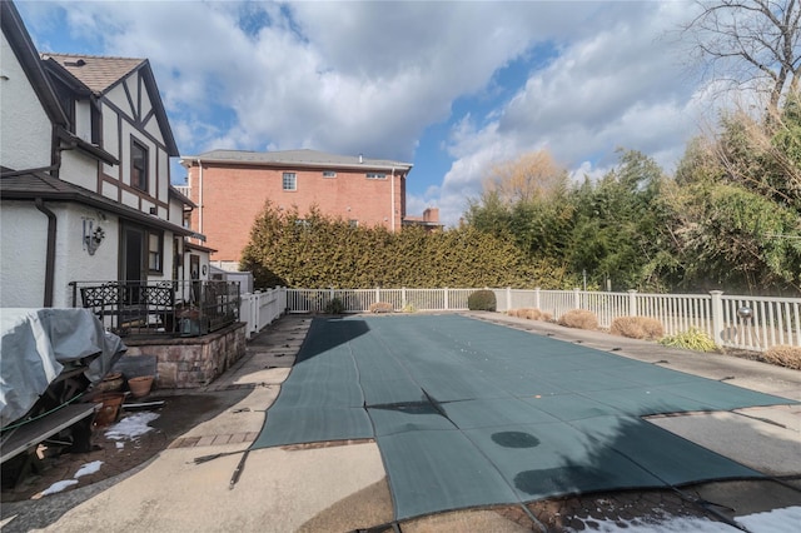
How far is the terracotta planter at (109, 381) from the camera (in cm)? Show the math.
Endpoints: (94, 388), (124, 383)
Real span ~ 39.2 cm
Apparent span = sqrt((124 - 94)**2 + (388 - 383)**2) = 30 px
Focal length ~ 380 px
Distance = focal length * real span / apparent span = 380 * 39.2 / 30 = 496.5 cm
